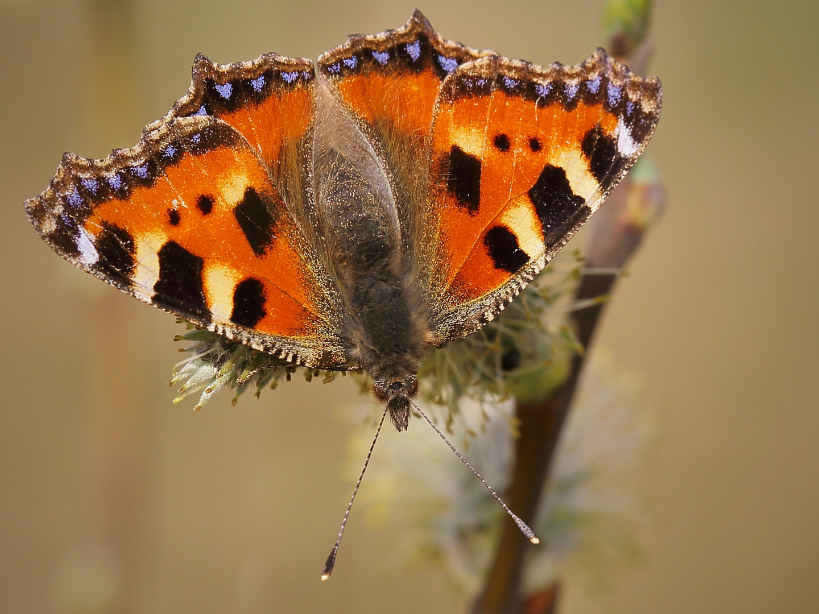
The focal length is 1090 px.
**Question:** Could you estimate how far the butterfly at (355,197) is from the camera in cm?
**Answer:** 8.7 cm

**Question:** The surface at (257,194) is how far from the camera in cm?
**Answer:** 8.2 cm

**Question:** The surface at (265,229) is how far from the camera in cm?
**Answer:** 8.2 cm

**Question:** i need the depth for the surface at (577,210)
Answer in cm.
**Answer:** 8.0 cm

**Question:** Is the surface at (314,83) more distant from the camera than 4 cm? Reply YES or NO.
**Answer:** YES

